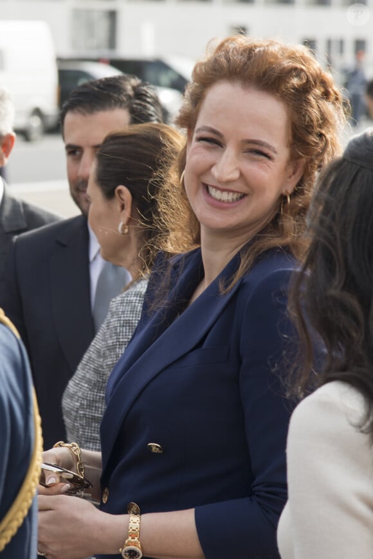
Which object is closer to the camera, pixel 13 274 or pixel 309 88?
pixel 309 88

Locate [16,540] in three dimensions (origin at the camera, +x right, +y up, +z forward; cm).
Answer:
(-28, -43, 296)

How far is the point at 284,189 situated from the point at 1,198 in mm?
3398

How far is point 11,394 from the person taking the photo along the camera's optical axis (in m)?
2.81

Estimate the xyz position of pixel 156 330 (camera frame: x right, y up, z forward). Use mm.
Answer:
(-77, -131, 4582)

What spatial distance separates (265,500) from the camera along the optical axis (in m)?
3.76

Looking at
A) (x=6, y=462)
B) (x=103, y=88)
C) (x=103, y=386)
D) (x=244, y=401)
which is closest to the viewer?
(x=6, y=462)

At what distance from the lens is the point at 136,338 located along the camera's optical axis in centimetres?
471

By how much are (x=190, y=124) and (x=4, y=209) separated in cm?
296

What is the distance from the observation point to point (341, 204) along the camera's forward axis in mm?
3070

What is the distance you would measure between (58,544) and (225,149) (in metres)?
1.05

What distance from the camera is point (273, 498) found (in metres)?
3.74

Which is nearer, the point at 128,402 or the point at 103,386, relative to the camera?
the point at 128,402

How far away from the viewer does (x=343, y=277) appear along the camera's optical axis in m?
3.04

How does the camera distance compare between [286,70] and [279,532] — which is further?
[286,70]

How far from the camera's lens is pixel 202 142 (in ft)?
14.7

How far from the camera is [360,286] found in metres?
3.03

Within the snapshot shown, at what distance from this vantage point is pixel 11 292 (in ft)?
22.8

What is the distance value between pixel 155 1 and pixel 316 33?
389 inches

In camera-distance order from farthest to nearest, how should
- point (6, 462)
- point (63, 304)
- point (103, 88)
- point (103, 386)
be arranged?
1. point (103, 88)
2. point (63, 304)
3. point (103, 386)
4. point (6, 462)

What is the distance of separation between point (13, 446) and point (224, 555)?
3.64 ft

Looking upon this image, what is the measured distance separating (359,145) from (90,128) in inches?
188

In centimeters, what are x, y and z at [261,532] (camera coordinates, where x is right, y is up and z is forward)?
(16, -54, 380)
